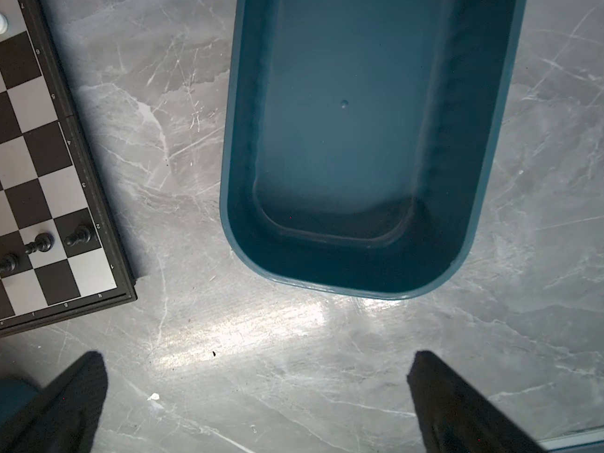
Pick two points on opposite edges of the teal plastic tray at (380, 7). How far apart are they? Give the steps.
Physical size: about 16.5 cm
Edge pixels: (229, 84), (502, 112)
Size in pixels = sqrt((502 - 229)^2 + (112 - 84)^2) = 274 px
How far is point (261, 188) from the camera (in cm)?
27.2
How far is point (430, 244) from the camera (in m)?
0.230
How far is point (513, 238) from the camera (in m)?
0.258
